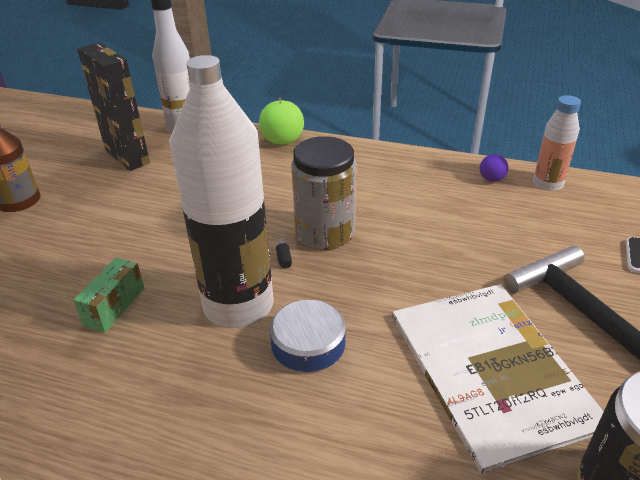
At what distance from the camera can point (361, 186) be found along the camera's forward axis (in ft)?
3.114

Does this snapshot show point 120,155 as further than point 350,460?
Yes

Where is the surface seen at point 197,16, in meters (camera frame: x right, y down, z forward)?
(-0.577, -1.053, 2.875)

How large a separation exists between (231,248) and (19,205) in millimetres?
446

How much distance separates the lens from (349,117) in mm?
2614

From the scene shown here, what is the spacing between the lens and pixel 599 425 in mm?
519

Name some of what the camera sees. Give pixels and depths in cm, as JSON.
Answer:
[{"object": "box", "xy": [109, 294], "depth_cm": 71.2}, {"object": "jar", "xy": [324, 192], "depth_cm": 76.5}]

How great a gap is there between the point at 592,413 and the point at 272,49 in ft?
9.515

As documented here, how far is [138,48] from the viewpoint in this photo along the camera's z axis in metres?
3.257

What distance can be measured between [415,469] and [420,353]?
0.135 metres

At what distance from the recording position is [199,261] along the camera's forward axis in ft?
2.206

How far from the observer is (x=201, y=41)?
295.4cm

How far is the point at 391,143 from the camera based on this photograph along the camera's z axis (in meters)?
1.049

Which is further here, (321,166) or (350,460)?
(321,166)

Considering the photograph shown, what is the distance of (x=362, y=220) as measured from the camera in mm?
882

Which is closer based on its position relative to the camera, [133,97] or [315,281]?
[315,281]

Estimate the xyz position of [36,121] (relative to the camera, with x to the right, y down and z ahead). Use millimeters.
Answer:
(-528, -221, 1136)

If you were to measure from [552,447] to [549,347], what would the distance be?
0.402ft
